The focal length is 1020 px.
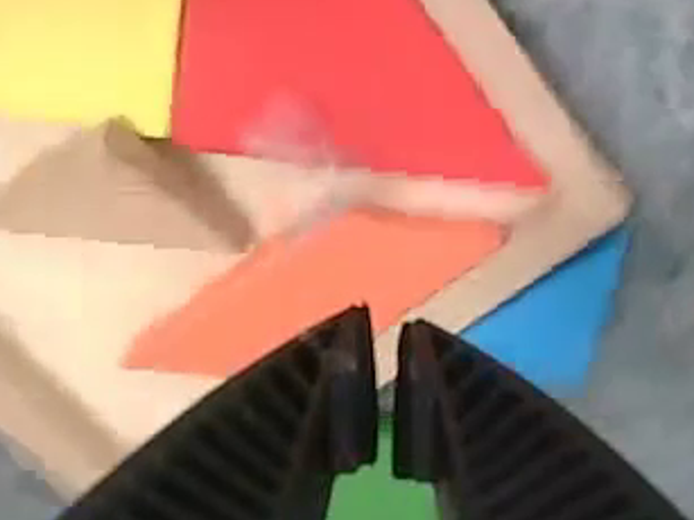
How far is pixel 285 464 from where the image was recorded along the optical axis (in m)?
0.104

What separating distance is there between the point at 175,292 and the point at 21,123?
0.135 feet

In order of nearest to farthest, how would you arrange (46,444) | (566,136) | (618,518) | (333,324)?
(618,518) → (333,324) → (566,136) → (46,444)

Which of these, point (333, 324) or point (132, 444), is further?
point (132, 444)

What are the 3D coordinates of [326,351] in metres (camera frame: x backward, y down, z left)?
(-0.121, 0.011, 0.002)

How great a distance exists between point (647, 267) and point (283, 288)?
0.241 ft

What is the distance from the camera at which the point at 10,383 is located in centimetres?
20.0

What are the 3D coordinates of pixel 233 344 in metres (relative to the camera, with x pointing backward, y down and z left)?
(-0.198, 0.016, 0.021)

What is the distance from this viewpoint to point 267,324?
19.6cm

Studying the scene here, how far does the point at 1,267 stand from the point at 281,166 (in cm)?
5.4

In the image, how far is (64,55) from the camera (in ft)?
0.576

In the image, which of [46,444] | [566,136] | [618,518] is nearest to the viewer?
[618,518]

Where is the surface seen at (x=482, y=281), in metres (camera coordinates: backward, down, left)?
(-0.194, 0.004, -0.026)

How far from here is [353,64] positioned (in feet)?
0.582

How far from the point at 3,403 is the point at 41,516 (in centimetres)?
3.1

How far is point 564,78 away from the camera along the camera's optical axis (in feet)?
0.619

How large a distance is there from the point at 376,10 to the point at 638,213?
6.8cm

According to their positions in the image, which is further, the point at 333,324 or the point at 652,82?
the point at 652,82

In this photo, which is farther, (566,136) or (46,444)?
(46,444)

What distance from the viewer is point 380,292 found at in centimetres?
19.4

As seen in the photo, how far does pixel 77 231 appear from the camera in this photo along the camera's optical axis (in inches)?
7.50

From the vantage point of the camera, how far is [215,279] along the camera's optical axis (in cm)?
19.7

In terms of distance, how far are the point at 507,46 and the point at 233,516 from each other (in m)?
0.108
